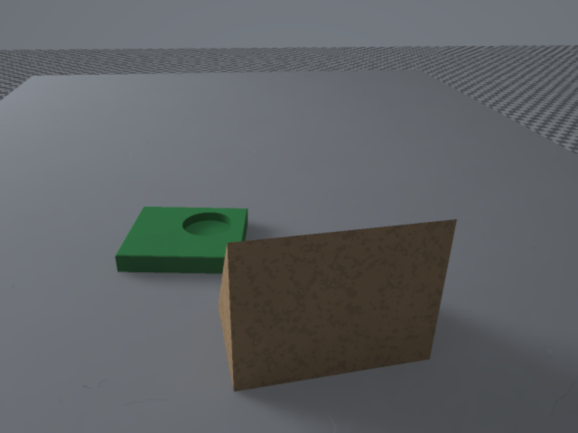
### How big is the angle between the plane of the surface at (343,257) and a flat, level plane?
90 degrees

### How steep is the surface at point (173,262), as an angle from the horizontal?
89 degrees

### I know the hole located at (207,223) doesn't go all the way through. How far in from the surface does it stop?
0.6 centimetres

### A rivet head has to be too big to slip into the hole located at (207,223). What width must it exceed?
2.9 centimetres

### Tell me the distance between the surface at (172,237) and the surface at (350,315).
12.8 centimetres

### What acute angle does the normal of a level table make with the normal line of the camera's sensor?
62 degrees

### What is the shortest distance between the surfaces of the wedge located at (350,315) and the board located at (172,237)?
2.5 centimetres

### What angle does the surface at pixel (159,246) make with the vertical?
90 degrees

